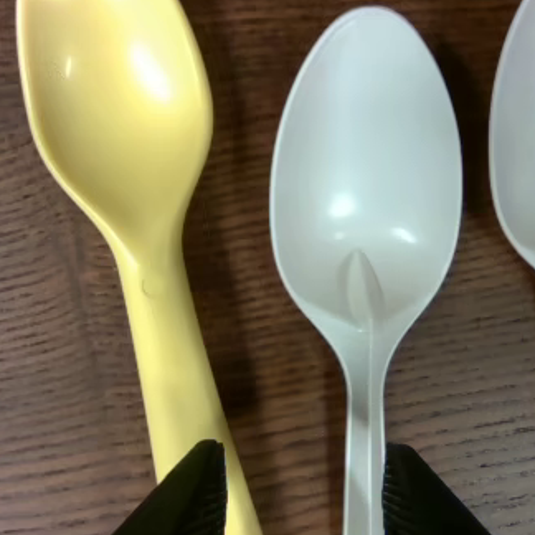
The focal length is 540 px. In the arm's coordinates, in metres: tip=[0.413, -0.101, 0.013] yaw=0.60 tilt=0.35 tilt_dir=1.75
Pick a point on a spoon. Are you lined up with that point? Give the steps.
Spoon: at (365, 159)
Where the gripper would land: (287, 415)
Error right in the image ≈ 0.013 m
Error up in the image ≈ 0.055 m
Image right, in the arm's axes = (cos(yaw), sin(yaw)) = (cos(0.60), sin(0.60)) = (0.825, 0.565)
Image up, in the arm's axes = (-sin(yaw), cos(yaw)) = (-0.565, 0.825)
Move = error right · image right + error up · image up = 0.013 · (0.825, 0.565) + 0.055 · (-0.565, 0.825) = (-0.020, 0.053) m
Goal = tip + move = (0.413, -0.101) + (-0.020, 0.053) = (0.393, -0.048) m
Length of the move = √((-0.020)² + 0.053²) = 0.057 m
Lined up (within 0.02 m)? 0.057 ≥ 0.02, so no
